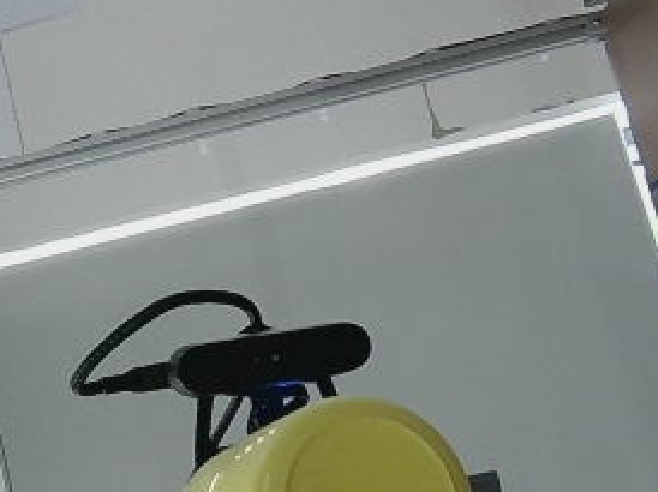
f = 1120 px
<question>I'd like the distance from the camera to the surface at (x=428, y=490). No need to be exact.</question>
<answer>0.3 m</answer>
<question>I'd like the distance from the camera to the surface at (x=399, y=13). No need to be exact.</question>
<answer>2.8 m</answer>
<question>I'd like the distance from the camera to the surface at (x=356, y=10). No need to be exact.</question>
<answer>2.8 m</answer>
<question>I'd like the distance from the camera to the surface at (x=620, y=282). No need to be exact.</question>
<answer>2.5 m</answer>
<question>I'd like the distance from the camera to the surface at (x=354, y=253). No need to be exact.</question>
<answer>2.6 m</answer>
